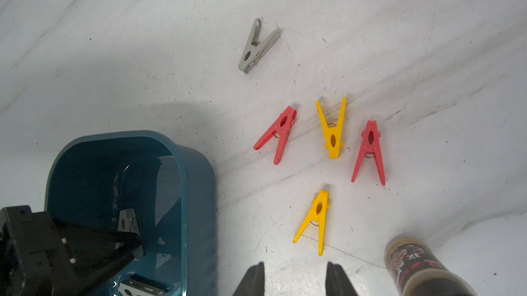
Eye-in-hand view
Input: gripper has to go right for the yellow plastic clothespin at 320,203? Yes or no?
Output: Yes.
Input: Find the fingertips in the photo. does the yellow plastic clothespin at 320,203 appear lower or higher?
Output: Higher.
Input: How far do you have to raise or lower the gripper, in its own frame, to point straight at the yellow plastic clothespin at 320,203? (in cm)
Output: 5.4cm down.
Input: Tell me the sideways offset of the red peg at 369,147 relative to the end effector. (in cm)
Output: 6.5cm to the right.
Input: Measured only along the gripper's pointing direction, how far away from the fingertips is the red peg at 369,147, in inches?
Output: About 4.9in.
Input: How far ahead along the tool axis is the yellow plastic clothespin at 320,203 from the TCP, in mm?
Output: About 111mm.
